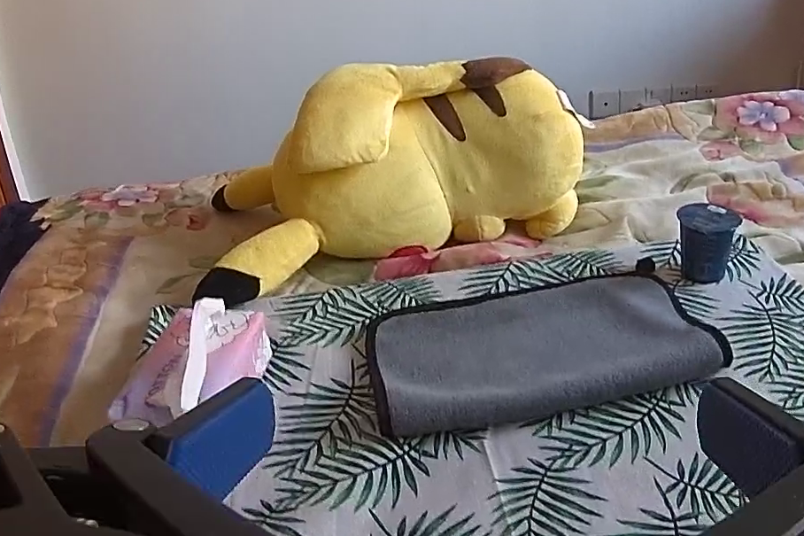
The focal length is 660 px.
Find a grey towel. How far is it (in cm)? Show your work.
Location: (476, 362)
Endpoints: (372, 380), (703, 326)
Apparent span = √((703 - 372)² + (380 - 326)²) = 335 px
Real span ≈ 27.0 cm
Depth = focal length × real span / apparent span = 660 × 27.0 / 335 = 53.2 cm
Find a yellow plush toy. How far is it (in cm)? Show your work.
Location: (388, 159)
Endpoints: (356, 64), (396, 249)
Apparent span = √((396 - 356)² + (249 - 64)²) = 189 px
Real span ≈ 21.1 cm
Depth = focal length × real span / apparent span = 660 × 21.1 / 189 = 73.7 cm
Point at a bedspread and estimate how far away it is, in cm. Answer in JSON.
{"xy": [53, 351], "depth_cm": 54.4}
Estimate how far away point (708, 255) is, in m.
0.61
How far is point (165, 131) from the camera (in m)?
1.58
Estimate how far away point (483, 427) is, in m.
0.46
